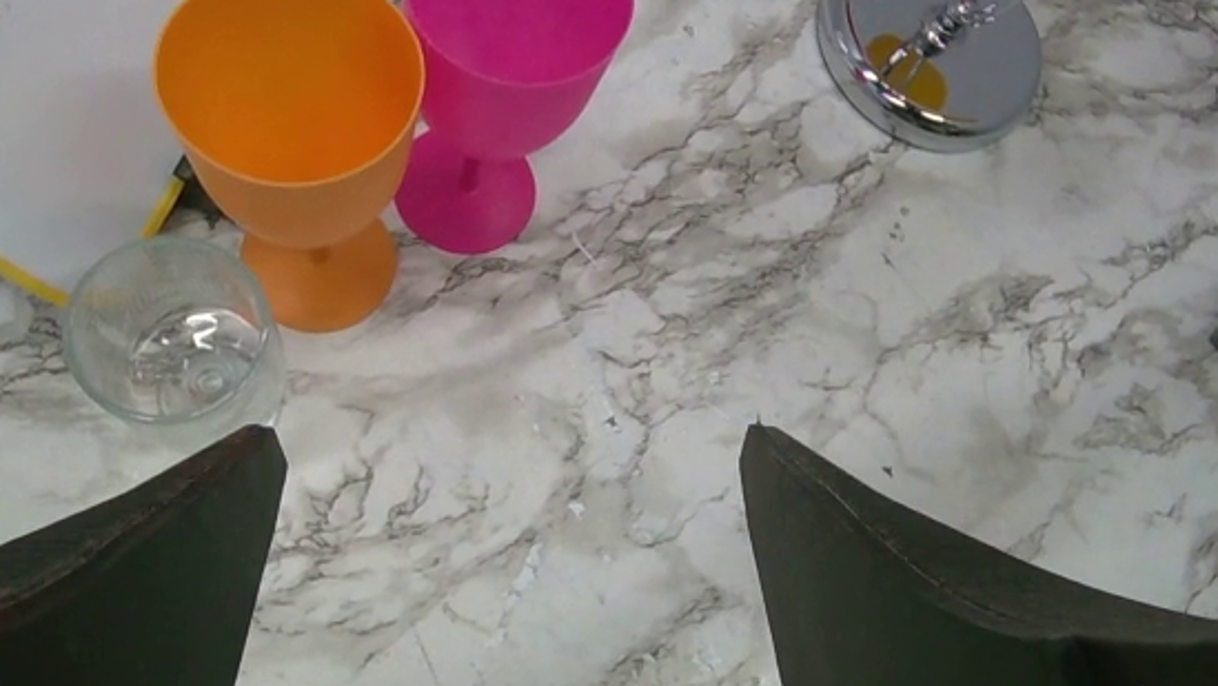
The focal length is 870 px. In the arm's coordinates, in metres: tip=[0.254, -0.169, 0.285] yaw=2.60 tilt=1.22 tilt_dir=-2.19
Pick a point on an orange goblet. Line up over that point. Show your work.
Orange goblet: pixel (289, 67)
Spot straight below the gripper: (413, 566)
Error right in the picture: about -0.063 m
Error up in the picture: about 0.169 m
Picture right, in the arm's axes = (cos(yaw), sin(yaw)) = (cos(2.60), sin(2.60)) = (-0.857, 0.516)
Picture up, in the arm's axes = (-sin(yaw), cos(yaw)) = (-0.516, -0.857)
Move = error right * picture right + error up * picture up = -0.063 * (-0.857, 0.516) + 0.169 * (-0.516, -0.857) = (-0.033, -0.177) m
New position = tip + move = (0.254, -0.169) + (-0.033, -0.177) = (0.221, -0.346) m
Distance to move = sqrt((-0.033)^2 + (-0.177)^2) = 0.180 m
Lined up to begin with (within 0.02 m)? 0.180 >= 0.02, so no
